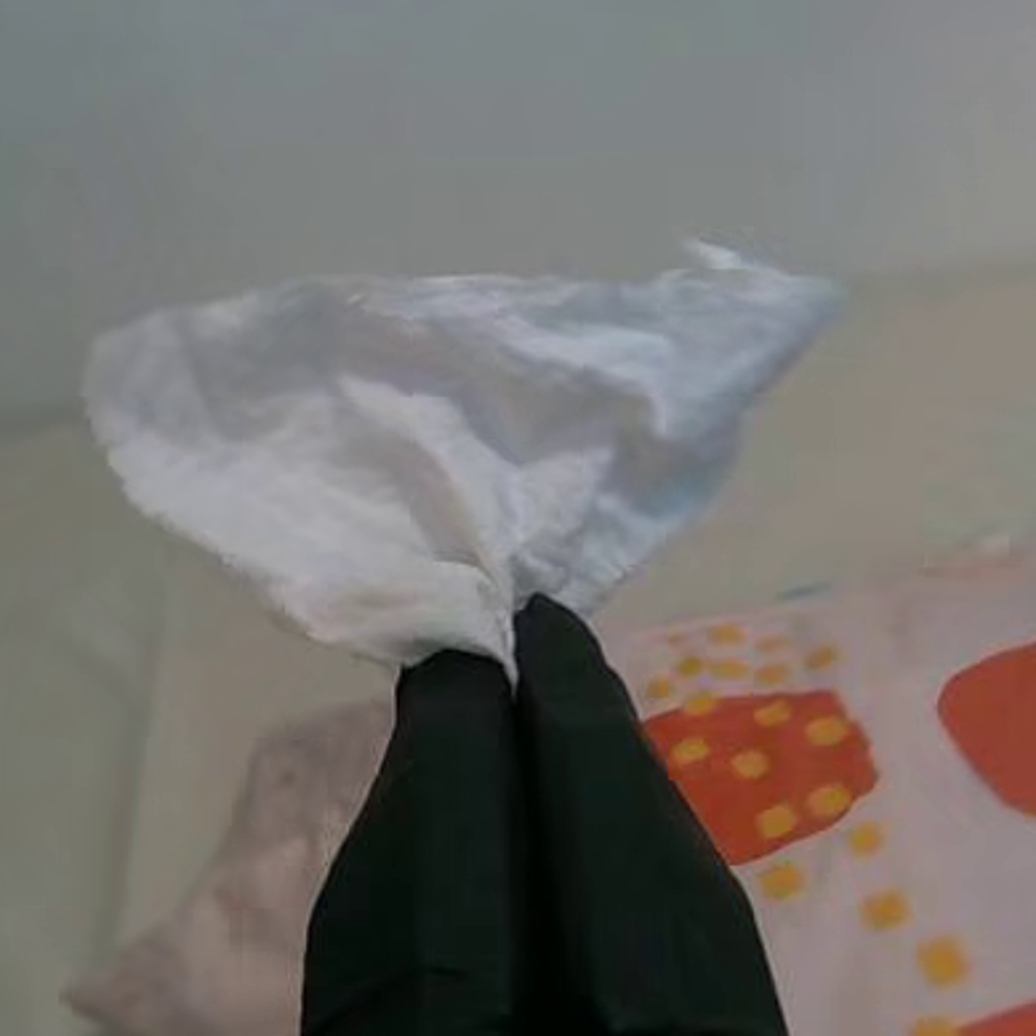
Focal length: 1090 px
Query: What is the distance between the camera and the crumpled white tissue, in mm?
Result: 113 mm
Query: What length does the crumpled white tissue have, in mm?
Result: 67 mm
